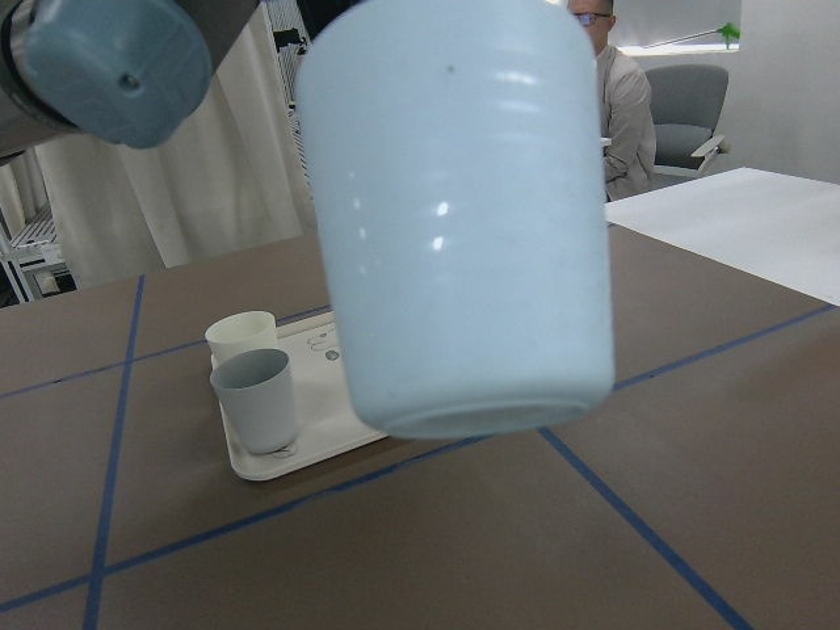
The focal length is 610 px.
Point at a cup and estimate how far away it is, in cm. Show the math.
Pixel: (238, 381)
Edge pixels: (241, 353), (284, 446)
Apparent span = sqrt((284 - 241)^2 + (446 - 353)^2) = 102 px
True span ≈ 10.2 cm
Distance = focal length * true span / apparent span = 610 * 10.2 / 102 = 61.0 cm
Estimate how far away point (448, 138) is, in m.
0.146
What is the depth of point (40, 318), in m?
1.046
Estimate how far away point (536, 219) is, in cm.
14.6
